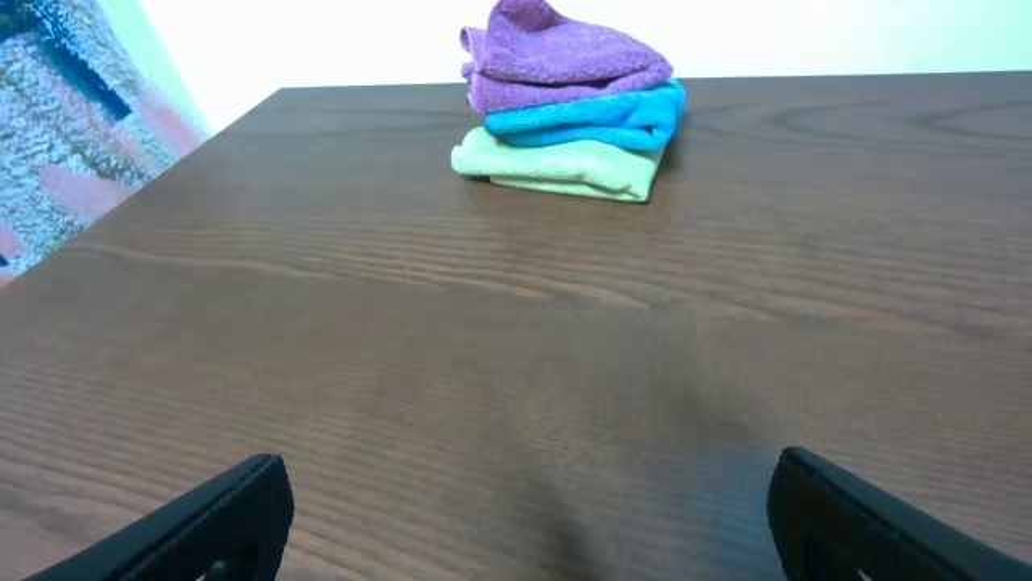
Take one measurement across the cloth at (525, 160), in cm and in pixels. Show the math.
True span ≈ 16.1 cm
Edges: (452, 151), (652, 176)
Span in the image = √((652 - 452)² + (176 - 151)²) = 202 px
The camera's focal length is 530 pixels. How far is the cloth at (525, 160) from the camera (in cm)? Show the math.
Distance from the camera = focal length · true span / span in the image = 530 · 16.1 / 202 = 42.2 cm
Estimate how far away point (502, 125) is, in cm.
40.2
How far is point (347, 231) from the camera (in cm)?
41.7
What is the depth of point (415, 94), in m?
0.608
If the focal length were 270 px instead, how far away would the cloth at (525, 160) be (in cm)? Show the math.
Distance from the camera = focal length · true span / span in the image = 270 · 16.1 / 202 = 21.5 cm
